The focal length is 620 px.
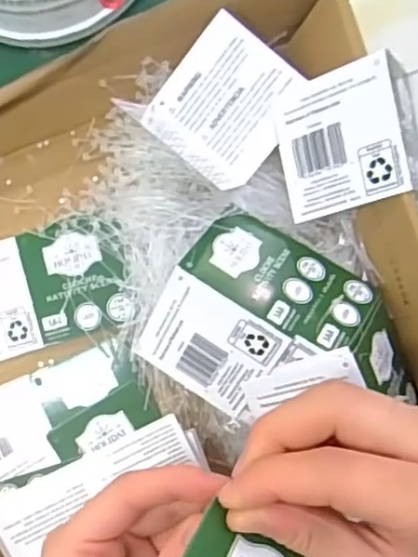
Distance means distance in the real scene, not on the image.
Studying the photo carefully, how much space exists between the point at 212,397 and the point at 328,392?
134 millimetres

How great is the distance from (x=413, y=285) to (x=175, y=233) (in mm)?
131

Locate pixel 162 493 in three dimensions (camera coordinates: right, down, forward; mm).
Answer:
(-18, 85, 236)

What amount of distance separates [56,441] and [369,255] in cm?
21.5

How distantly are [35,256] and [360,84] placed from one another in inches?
8.01

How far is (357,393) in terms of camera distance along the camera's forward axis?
0.214m

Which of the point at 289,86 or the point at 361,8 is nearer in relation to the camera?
the point at 289,86

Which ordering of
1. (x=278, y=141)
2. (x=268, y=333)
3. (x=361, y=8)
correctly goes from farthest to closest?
(x=361, y=8), (x=278, y=141), (x=268, y=333)

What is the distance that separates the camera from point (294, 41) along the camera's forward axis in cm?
37.8

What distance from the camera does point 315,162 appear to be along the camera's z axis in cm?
35.1

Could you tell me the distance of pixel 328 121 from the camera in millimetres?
344

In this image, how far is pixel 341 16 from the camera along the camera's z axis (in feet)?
1.116

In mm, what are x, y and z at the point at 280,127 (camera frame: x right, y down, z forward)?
(38, -81, 359)

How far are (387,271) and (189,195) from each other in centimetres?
11.8

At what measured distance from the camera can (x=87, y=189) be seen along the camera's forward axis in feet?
1.248

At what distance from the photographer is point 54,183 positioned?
15.09 inches

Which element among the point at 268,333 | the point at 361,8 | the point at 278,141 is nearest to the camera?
the point at 268,333

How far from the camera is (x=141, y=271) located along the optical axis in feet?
1.178

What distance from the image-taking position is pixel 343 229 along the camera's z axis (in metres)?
0.368

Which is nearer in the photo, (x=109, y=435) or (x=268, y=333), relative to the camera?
(x=268, y=333)

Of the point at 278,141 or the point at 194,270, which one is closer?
the point at 194,270

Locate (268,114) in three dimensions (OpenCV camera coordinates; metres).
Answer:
(0.032, -0.089, 0.363)

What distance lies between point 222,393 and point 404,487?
15.8 cm
